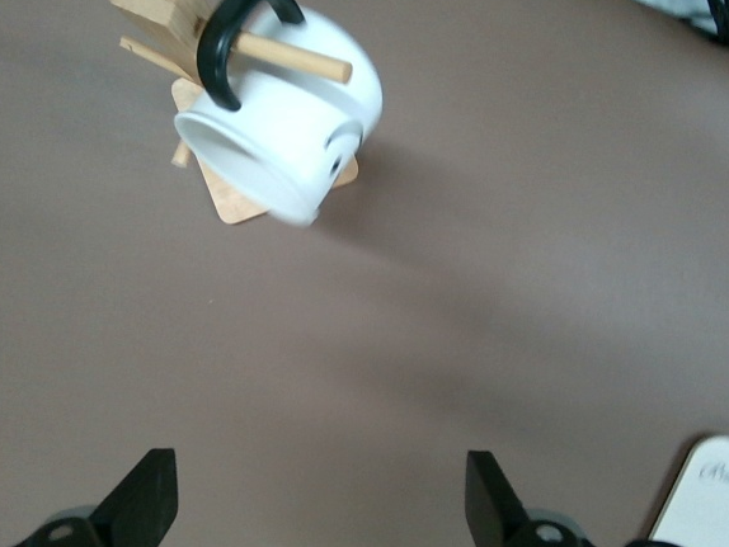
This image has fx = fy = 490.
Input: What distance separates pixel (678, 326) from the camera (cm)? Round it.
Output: Approximately 58 cm
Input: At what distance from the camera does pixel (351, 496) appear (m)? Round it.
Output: Approximately 0.59 m
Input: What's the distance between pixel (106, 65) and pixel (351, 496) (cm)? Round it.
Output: Approximately 56 cm
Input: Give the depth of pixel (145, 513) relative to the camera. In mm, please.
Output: Approximately 125 mm
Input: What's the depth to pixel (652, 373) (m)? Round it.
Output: Approximately 0.59 m
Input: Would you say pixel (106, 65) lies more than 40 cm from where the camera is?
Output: Yes
